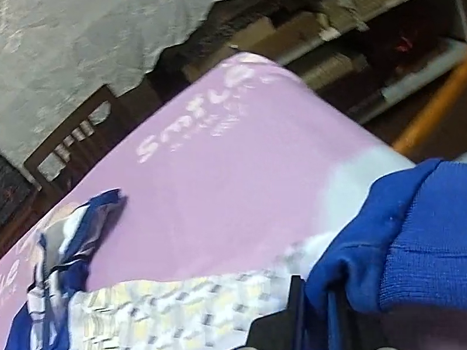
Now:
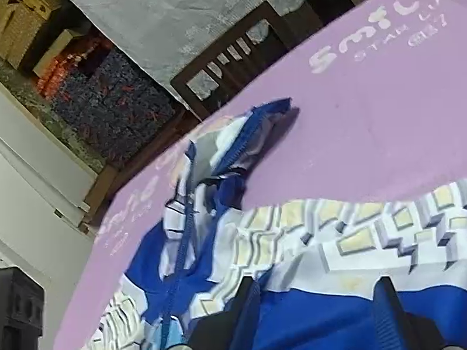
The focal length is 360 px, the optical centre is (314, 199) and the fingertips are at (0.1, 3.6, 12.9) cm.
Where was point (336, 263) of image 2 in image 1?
[156, 331]
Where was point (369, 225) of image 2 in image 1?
[172, 300]
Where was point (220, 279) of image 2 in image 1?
[76, 349]
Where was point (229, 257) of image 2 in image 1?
[81, 332]
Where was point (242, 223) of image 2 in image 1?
[86, 303]
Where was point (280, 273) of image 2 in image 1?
[119, 341]
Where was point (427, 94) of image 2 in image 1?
[218, 184]
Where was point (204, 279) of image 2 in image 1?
out of view
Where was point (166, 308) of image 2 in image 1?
out of view
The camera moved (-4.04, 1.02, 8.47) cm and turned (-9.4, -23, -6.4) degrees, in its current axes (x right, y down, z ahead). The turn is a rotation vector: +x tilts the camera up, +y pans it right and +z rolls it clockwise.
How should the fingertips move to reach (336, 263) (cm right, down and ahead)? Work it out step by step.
In image 1: (156, 331)
Lens distortion: too large to triangulate
Depth by eye: about 20.9 cm
Right of the camera = (x - centre x) * depth / focal length = (336 - 314) * 20.9 / 360 = 1.3 cm
Down from the camera = (y - centre y) * depth / focal length = (263 - 199) * 20.9 / 360 = 3.7 cm
Offset = (right, down, depth) - fingertips = (1.3, 3.7, 20.9) - (0.1, 3.6, 12.9) = (1.2, 0.1, 8.0) cm
If I closed now, would that point be between the fingertips? no
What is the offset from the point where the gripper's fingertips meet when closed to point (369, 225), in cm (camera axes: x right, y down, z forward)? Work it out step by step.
In image 1: (172, 300)
Lens distortion: too large to triangulate
Depth by eye: about 21.0 cm
Right of the camera = (x - centre x) * depth / focal length = (369 - 314) * 21.0 / 360 = 3.2 cm
Down from the camera = (y - centre y) * depth / focal length = (225 - 199) * 21.0 / 360 = 1.5 cm
Offset = (right, down, depth) - fingertips = (3.2, 1.5, 21.0) - (0.1, 3.6, 12.9) = (3.1, -2.1, 8.1) cm
If I closed now, would that point be between the fingertips? no
